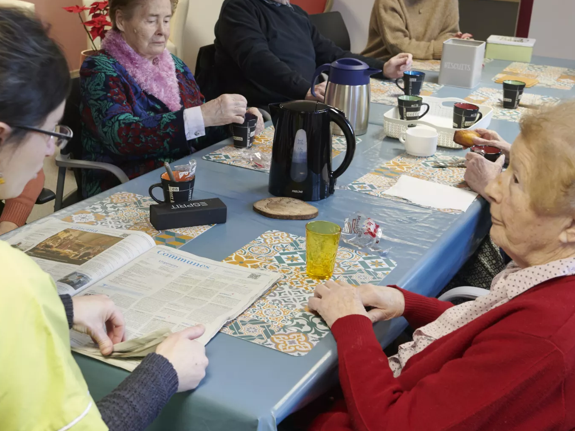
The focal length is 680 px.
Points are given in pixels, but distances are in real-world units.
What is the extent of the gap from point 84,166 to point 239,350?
1.27 meters

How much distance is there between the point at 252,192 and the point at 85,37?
4.13 m

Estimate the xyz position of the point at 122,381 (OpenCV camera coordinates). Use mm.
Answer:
(-250, 251, 1021)

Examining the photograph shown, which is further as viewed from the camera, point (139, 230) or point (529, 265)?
point (139, 230)

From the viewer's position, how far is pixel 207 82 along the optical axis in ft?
10.7

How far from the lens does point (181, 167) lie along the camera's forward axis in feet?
5.32

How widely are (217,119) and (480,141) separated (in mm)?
821

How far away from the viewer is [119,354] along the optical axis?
1084 millimetres

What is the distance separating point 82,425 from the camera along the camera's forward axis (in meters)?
0.79

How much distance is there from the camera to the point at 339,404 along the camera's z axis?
124 cm

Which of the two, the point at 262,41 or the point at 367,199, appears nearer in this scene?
the point at 367,199

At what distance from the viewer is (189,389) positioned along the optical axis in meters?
1.01

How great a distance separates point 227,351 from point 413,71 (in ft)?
6.93

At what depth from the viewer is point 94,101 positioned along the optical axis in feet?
6.95

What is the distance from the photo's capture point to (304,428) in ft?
4.01

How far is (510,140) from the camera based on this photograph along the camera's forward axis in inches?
95.0

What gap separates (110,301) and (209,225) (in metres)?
0.49

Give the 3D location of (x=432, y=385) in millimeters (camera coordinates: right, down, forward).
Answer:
(213, 252, 1033)

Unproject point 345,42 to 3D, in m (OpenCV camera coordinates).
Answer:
(0.38, -1.13, 4.43)

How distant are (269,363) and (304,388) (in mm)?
72

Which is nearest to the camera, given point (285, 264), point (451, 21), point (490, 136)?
point (285, 264)

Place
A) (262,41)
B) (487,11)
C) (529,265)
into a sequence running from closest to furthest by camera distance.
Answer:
(529,265)
(262,41)
(487,11)

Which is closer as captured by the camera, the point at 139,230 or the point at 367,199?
the point at 139,230
